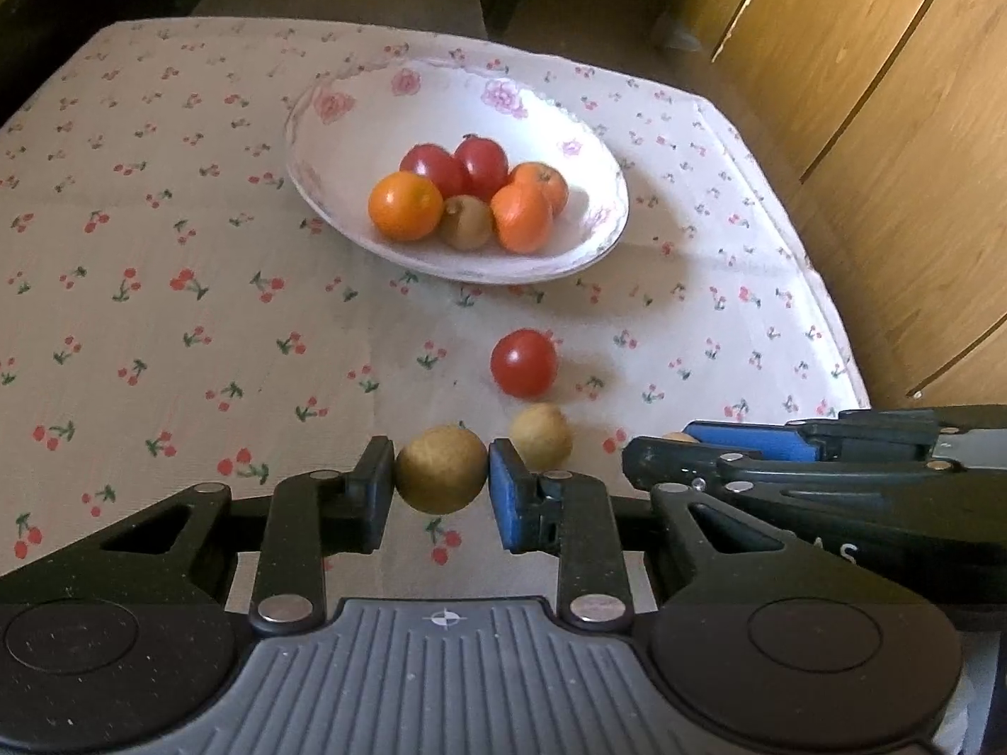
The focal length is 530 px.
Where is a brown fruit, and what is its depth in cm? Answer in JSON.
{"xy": [467, 219], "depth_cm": 24.3}
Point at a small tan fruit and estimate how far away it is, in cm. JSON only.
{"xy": [444, 465], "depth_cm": 14.3}
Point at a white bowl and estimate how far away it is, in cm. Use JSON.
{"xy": [353, 127], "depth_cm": 28.9}
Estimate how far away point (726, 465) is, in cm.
13.7
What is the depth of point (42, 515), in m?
0.148
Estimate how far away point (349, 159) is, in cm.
27.6
